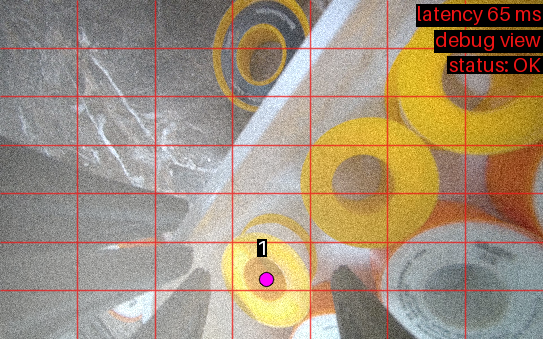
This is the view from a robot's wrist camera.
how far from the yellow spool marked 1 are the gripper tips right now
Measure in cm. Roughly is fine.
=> approx 3 centimetres
